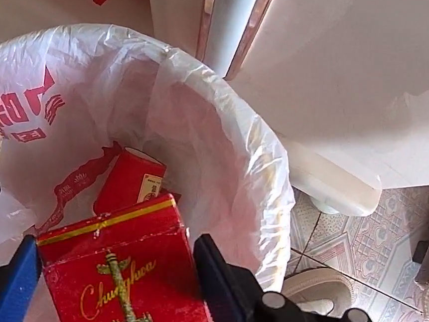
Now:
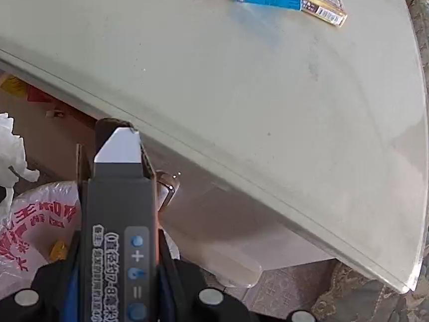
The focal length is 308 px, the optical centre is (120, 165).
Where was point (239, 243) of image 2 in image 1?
[383, 139]
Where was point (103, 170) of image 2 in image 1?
moved
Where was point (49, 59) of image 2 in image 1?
out of view
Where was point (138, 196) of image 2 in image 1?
moved
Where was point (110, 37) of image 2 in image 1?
out of view
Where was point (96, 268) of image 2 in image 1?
moved
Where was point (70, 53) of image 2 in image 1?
out of view
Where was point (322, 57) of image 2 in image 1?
out of view
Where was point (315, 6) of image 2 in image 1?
out of view
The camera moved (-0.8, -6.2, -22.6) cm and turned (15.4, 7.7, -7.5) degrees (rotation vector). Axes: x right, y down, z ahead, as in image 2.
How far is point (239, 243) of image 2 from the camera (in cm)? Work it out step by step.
In image 1: (383, 139)
Lens distortion: too large to triangulate
Depth ≈ 40.1 cm
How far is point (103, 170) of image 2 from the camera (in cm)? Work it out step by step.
In image 1: it moved, so can't triangulate
Depth ≈ 10.3 cm
